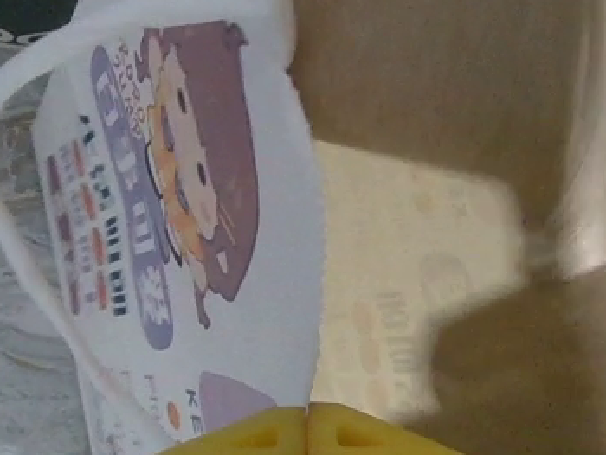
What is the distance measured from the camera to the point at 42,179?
0.32 meters

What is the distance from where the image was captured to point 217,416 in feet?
0.54

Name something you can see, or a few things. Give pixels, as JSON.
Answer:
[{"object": "paper bag", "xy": [217, 173]}]

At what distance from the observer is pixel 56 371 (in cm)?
32.7

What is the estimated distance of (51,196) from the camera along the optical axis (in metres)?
0.30
